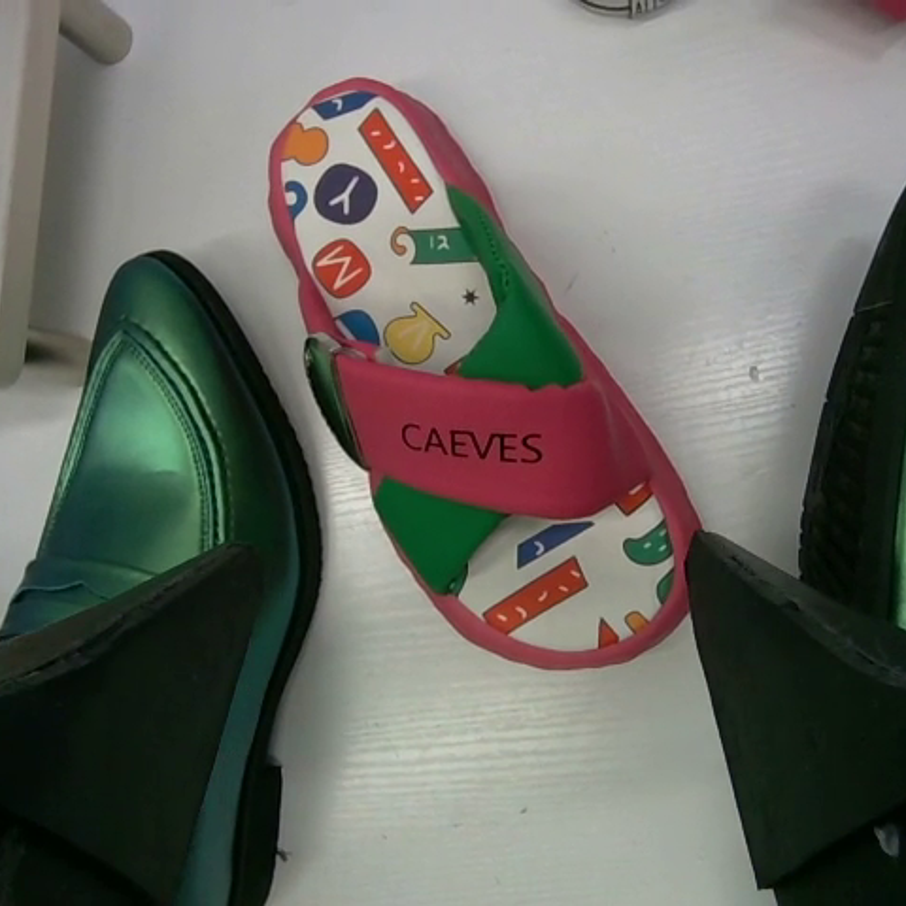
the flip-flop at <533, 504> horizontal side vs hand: right
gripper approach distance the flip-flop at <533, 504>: 0.056m
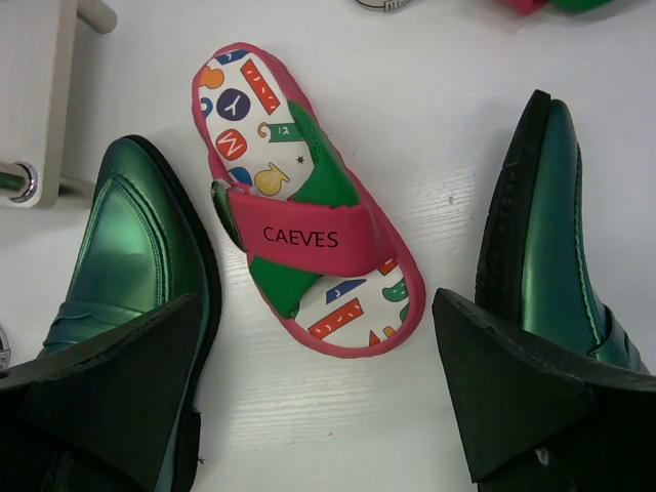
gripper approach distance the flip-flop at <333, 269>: 0.061m
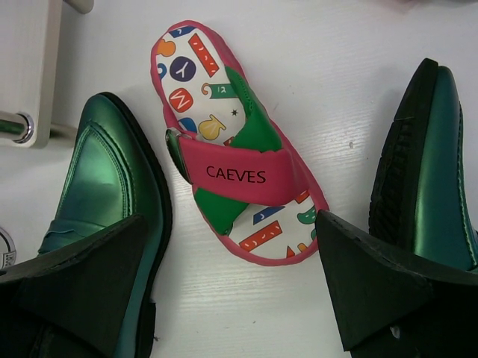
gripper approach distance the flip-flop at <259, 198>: 0.050m
